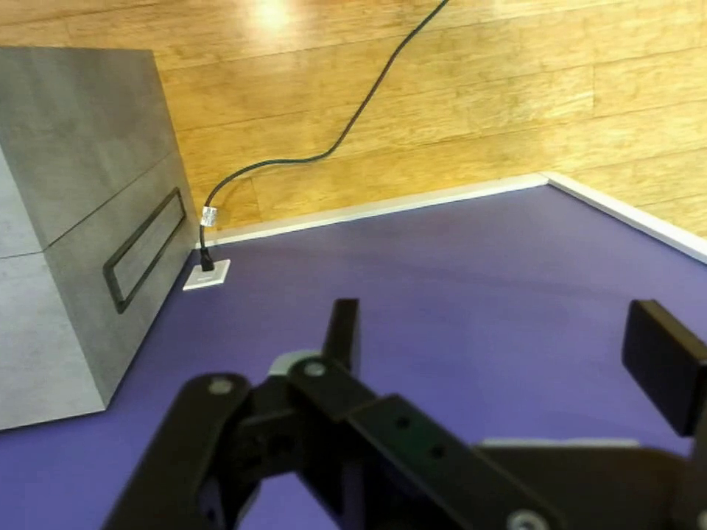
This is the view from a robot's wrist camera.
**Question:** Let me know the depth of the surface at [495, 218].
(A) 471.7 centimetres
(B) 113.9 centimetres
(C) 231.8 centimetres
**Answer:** B

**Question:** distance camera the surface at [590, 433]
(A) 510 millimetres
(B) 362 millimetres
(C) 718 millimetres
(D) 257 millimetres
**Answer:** A

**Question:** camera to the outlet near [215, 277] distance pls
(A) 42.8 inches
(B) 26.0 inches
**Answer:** A

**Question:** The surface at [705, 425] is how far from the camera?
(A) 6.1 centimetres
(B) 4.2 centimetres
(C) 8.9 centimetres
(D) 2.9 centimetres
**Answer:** C

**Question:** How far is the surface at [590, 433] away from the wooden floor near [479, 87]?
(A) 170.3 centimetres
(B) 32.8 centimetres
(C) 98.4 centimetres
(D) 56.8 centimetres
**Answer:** C

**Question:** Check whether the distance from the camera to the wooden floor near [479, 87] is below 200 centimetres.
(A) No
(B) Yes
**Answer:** B

